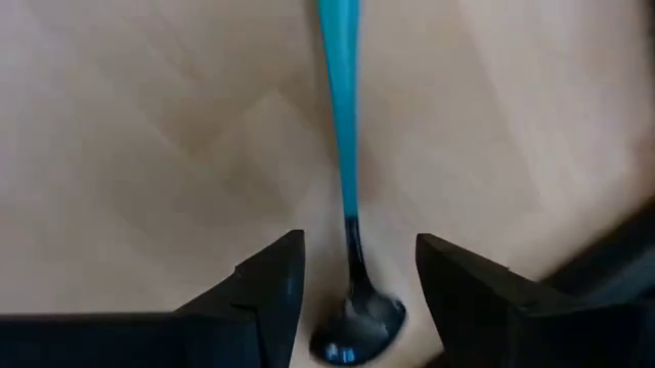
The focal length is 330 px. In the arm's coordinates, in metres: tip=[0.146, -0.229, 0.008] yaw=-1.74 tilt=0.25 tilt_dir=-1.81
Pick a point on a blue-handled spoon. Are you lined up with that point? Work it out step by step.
Blue-handled spoon: at (344, 184)
Spot straight below the gripper: (350, 225)
Error right in the picture ≈ -0.003 m
Error up in the picture ≈ 0.017 m
Picture right, in the arm's axes = (cos(yaw), sin(yaw)) = (cos(-1.74), sin(-1.74)) = (-0.168, -0.986)
Picture up, in the arm's axes = (-sin(yaw), cos(yaw)) = (0.986, -0.168)
Move = error right * picture right + error up * picture up = -0.003 * (-0.168, -0.986) + 0.017 * (0.986, -0.168) = (0.017, 0.000) m
New position = tip + move = (0.146, -0.229) + (0.017, 0.000) = (0.163, -0.229) m
Distance to move = sqrt(0.017^2 + 0.000^2) = 0.017 m
Lined up (within 0.02 m)? 0.017 < 0.02, so yes
